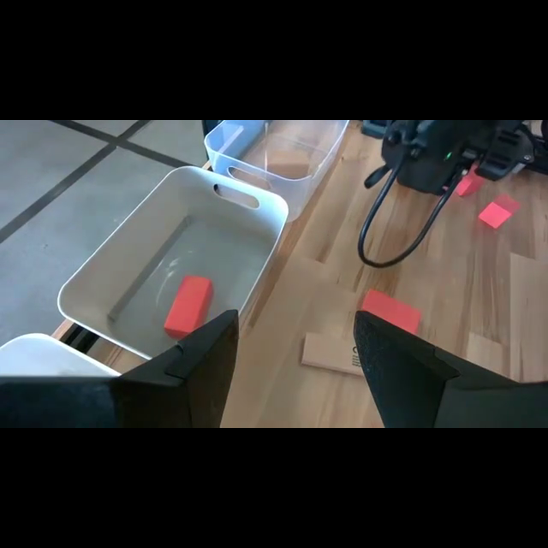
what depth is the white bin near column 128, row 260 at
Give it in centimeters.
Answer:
28.5 cm
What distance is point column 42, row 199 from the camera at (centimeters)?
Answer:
143.4 cm
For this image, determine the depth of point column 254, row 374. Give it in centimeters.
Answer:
27.1 cm
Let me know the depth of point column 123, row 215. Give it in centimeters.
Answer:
141.0 cm
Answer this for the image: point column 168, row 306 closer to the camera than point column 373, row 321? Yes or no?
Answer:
no
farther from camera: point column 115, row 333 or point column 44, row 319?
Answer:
point column 44, row 319
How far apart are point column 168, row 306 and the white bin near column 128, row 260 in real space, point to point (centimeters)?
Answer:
6.2 cm
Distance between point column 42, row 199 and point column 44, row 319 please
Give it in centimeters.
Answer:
71.3 cm
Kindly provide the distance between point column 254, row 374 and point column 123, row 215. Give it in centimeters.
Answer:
142.9 cm
